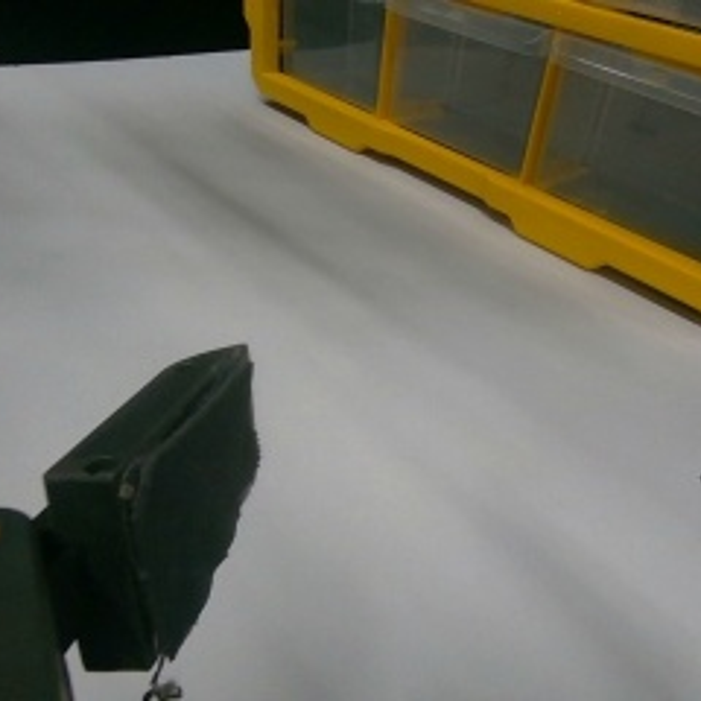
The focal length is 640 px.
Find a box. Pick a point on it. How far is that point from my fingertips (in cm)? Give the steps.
Where the fingertips would meet: at (481, 386), depth ≈ 11.2 cm
Box: at (661, 132), depth ≈ 29.9 cm
Ahead = object depth - fingertip depth = 29.9 - 11.2 = 18.7 cm
Right of the fingertips ≈ 10.0 cm
Down from the fingertips ≈ -10.9 cm
Straight-line distance = √(ahead² + right² + down²) = √(18.7² + 10.0² + (-10.9)²) = 23.8 cm
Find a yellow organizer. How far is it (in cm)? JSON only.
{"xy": [571, 106], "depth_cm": 32.7}
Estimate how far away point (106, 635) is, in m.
0.068
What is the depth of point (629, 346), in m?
0.288
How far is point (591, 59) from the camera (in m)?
0.301
